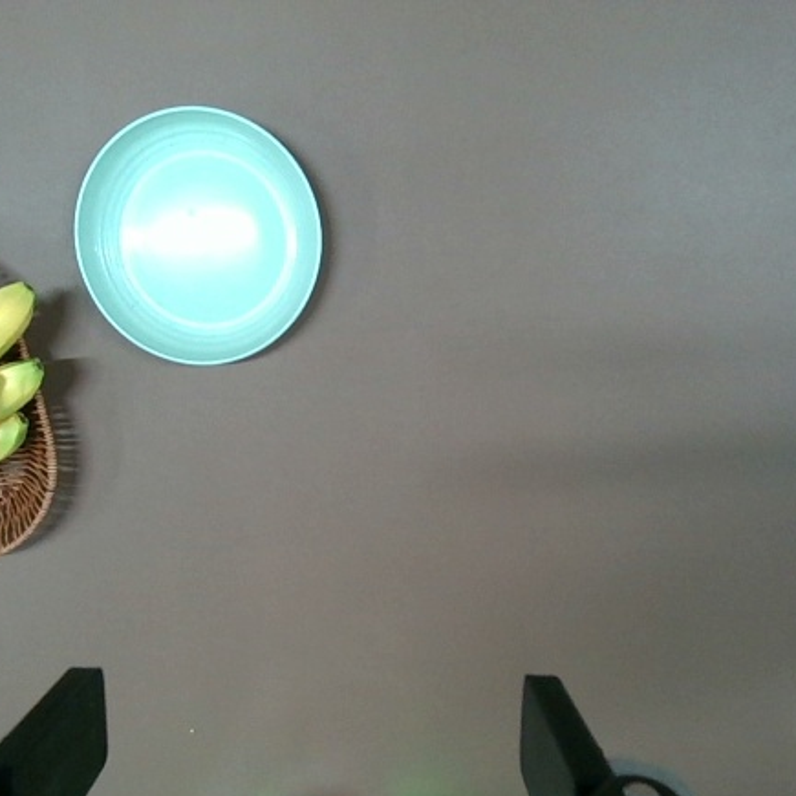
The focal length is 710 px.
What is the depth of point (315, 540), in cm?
64.5
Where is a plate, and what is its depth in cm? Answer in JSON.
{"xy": [196, 233], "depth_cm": 57.6}
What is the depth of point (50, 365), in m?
0.616
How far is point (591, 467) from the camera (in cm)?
61.8
